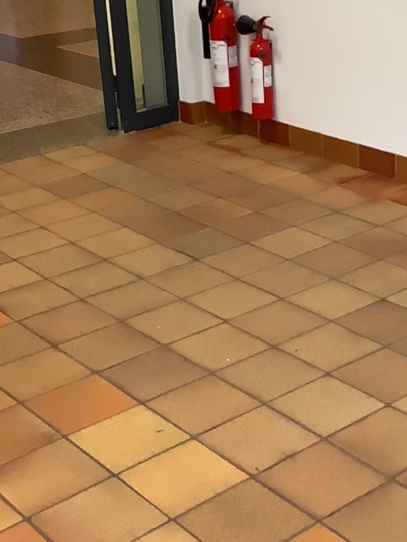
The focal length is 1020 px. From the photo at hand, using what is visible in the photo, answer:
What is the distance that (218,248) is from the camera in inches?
157

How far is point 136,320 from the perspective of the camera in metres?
3.44

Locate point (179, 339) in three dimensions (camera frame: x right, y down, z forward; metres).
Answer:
(-0.07, 0.22, 3.29)

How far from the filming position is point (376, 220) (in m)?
4.18

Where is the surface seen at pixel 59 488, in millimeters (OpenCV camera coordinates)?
(-355, 540, 2593)

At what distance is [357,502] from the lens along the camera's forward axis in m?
2.46

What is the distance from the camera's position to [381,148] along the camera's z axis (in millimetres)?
4766

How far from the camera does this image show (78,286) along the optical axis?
371 cm

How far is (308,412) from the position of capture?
9.35 feet

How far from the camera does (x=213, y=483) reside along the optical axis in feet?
8.44

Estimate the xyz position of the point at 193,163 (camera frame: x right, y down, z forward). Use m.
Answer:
(-0.05, -0.53, 4.98)

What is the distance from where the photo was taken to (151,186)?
4689 millimetres
